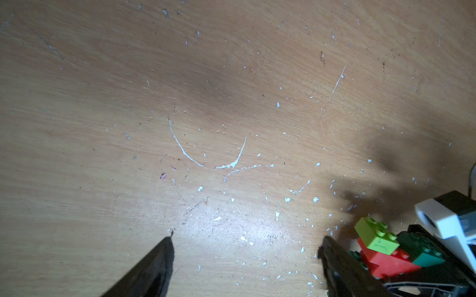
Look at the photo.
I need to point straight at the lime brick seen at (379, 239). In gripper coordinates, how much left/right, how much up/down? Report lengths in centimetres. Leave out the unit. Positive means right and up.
(18, -10)

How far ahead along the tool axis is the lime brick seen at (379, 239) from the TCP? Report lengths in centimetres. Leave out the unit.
8

